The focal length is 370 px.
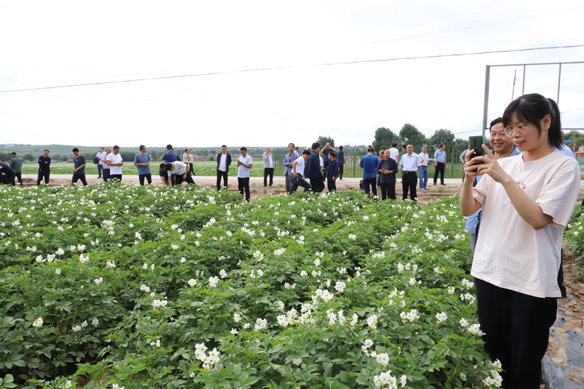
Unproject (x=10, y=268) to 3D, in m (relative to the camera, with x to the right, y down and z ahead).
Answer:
(-3.50, 0.92, 4.55)

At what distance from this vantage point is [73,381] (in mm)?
2682

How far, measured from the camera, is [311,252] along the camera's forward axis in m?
5.46

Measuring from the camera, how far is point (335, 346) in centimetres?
282

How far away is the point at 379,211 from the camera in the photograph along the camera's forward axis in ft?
31.6

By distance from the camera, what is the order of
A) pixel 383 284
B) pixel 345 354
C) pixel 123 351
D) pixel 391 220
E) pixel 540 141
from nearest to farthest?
pixel 540 141
pixel 345 354
pixel 123 351
pixel 383 284
pixel 391 220

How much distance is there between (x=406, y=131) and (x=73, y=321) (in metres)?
81.3

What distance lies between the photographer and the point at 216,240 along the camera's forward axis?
6.04m

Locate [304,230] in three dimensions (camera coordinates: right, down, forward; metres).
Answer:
(0.25, 0.72, 7.48)

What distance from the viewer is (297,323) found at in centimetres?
305

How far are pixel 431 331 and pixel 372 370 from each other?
807mm

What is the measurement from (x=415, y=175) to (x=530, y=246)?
35.1 feet

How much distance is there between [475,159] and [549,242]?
0.62 m

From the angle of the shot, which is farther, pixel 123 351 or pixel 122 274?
pixel 122 274

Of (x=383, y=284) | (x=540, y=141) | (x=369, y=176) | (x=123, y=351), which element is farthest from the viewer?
(x=369, y=176)

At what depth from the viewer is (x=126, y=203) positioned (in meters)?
10.4

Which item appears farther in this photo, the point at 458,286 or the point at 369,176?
the point at 369,176

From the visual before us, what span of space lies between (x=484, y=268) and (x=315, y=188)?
424 inches

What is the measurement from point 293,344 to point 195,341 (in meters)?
1.02

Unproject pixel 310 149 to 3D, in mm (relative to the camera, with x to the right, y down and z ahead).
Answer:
(692, -1680, 13844)

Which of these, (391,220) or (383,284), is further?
(391,220)

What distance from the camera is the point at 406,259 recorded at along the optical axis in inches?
202

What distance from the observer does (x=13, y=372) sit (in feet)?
11.1
